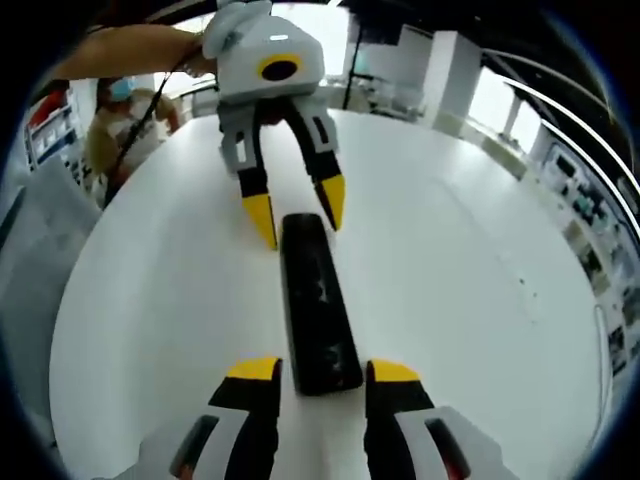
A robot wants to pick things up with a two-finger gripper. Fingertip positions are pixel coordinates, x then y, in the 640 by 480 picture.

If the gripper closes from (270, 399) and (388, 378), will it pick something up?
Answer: No

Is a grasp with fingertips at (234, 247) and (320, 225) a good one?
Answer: No

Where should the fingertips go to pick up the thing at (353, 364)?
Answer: [[270, 293], [351, 285]]

